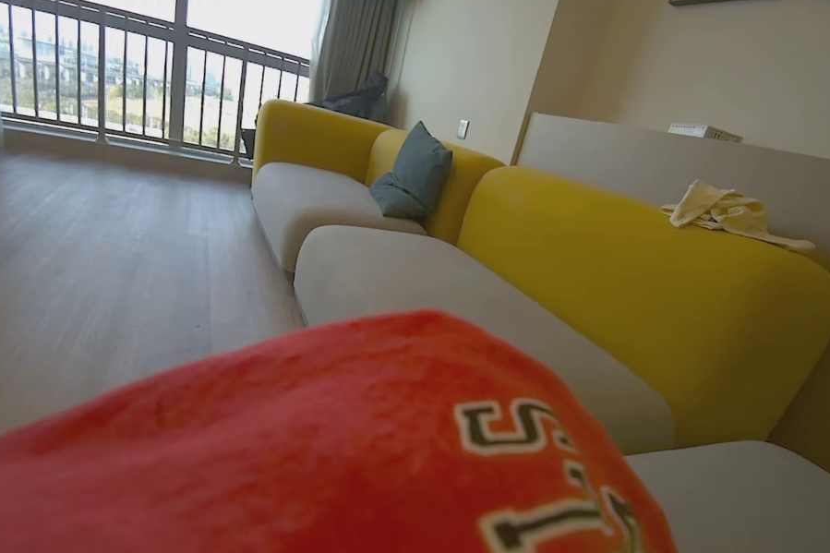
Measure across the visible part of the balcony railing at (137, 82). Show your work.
Physical size ≈ 75.1 cm
Edge pixels: (126, 136), (152, 18)
Size in pixels = sqrt((152 - 126)^2 + (136 - 18)^2) = 121 px
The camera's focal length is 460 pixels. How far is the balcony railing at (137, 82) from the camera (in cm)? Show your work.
Depth = focal length * physical size / size in pixels = 460 * 75.1 / 121 = 285.5 cm
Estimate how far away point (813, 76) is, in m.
1.221
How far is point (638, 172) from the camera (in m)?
1.325
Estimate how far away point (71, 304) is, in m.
1.325
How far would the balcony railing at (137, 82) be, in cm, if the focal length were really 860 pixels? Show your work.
Depth = focal length * physical size / size in pixels = 860 * 75.1 / 121 = 533.8 cm
